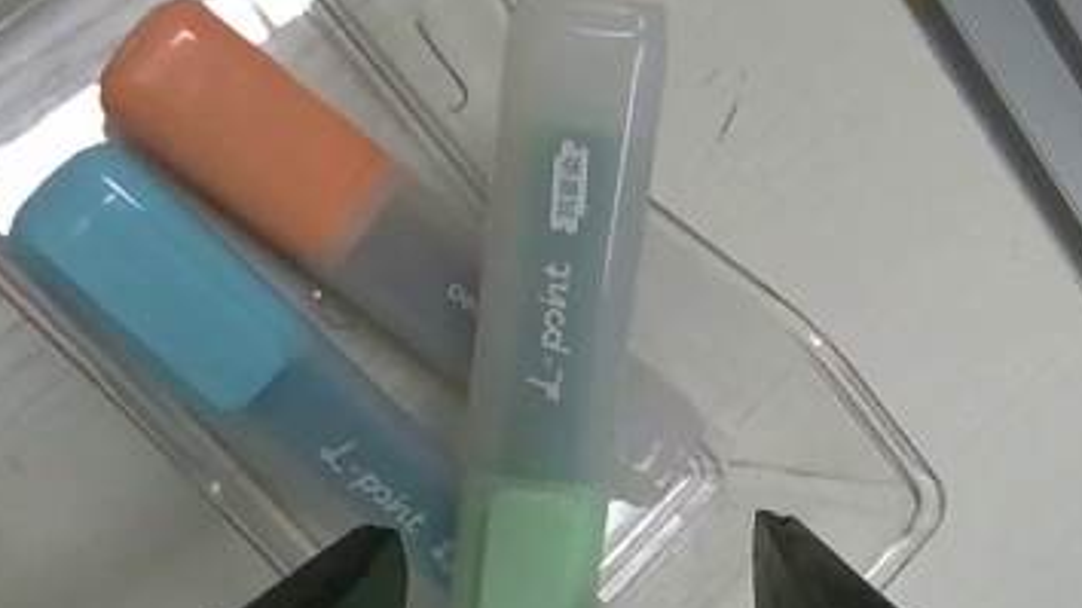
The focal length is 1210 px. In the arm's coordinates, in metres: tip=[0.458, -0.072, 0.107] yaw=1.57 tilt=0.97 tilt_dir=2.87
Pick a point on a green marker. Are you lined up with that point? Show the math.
Green marker: at (585, 53)
Going straight down, the gripper lands at: (507, 531)
Error right in the image: about 0.006 m
Error up in the image: about 0.066 m
Image right, in the arm's axes = (cos(yaw), sin(yaw)) = (cos(1.57), sin(1.57)) = (0.001, 1.000)
Image up, in the arm's axes = (-sin(yaw), cos(yaw)) = (-1.000, 0.001)
Move = error right * image right + error up * image up = 0.006 * (0.001, 1.000) + 0.066 * (-1.000, 0.001) = (-0.066, 0.006) m
Target = tip + move = (0.458, -0.072) + (-0.066, 0.006) = (0.392, -0.066) m
Distance to move = sqrt((-0.066)^2 + 0.006^2) = 0.066 m
Lined up (within 0.02 m)? 0.066 >= 0.02, so no
